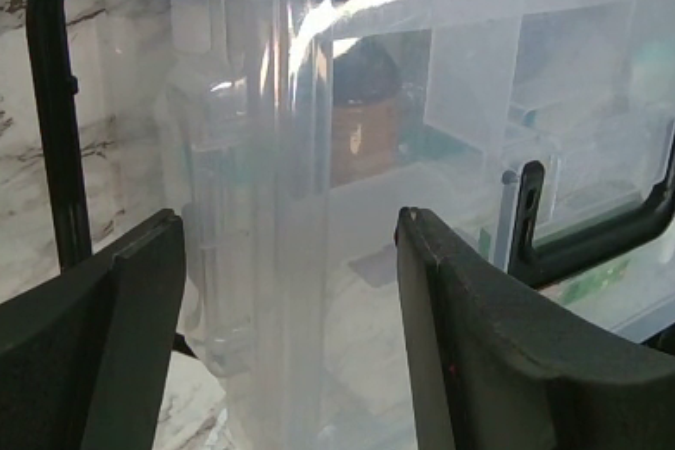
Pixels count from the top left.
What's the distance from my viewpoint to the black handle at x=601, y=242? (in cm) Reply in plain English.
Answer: It's roughly 19.6 centimeters from the lens.
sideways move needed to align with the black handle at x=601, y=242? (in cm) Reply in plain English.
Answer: 8.9 centimeters right.
